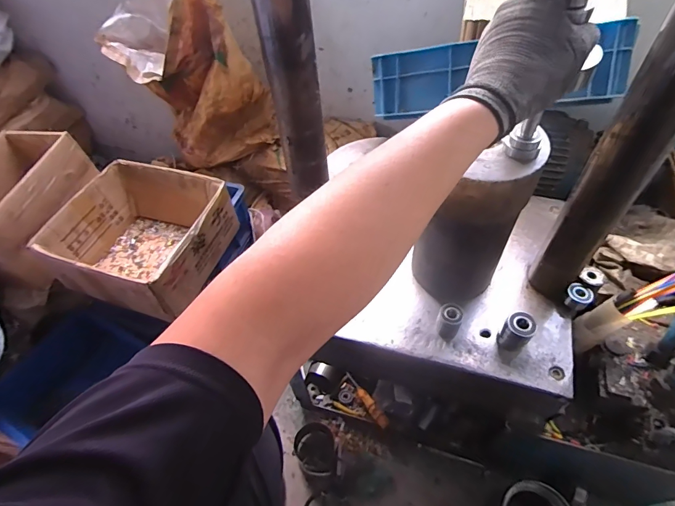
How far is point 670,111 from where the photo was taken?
1.261 feet

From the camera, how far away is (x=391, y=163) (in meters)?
0.28

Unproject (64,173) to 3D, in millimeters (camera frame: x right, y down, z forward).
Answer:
(-632, -183, 913)

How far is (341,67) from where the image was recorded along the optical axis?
1136 mm

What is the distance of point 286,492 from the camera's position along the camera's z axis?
88.0cm

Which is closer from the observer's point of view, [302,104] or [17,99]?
[302,104]

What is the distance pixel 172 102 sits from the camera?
1231 millimetres

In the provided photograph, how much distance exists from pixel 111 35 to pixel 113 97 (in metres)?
0.43

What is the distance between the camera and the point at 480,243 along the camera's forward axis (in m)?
0.53

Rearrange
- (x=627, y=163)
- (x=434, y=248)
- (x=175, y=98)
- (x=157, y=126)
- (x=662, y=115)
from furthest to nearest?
(x=157, y=126) > (x=175, y=98) > (x=434, y=248) > (x=627, y=163) > (x=662, y=115)

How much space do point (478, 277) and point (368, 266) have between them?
388 millimetres

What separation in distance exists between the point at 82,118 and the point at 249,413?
168.1cm

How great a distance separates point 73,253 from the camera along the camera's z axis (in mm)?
855

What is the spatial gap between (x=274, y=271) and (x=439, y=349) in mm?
412

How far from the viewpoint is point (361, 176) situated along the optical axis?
0.915 feet

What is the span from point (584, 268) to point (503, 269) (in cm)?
11.6

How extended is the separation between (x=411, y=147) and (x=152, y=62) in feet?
3.41

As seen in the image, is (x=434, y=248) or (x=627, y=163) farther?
(x=434, y=248)

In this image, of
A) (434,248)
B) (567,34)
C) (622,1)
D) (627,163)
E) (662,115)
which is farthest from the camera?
(622,1)

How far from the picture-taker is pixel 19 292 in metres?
0.91

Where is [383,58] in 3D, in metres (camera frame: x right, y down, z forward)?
(0.091, -0.382, 0.776)

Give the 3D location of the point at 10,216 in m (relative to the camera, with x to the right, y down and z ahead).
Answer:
(-0.653, -0.072, 0.787)

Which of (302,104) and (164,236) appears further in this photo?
(164,236)
